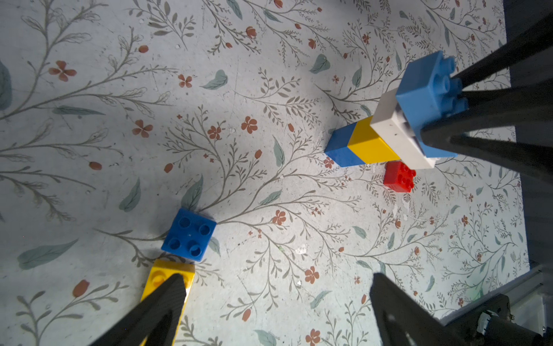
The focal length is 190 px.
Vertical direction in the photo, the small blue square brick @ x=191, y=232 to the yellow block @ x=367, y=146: up.
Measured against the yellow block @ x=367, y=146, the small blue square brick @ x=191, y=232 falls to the left in the image.
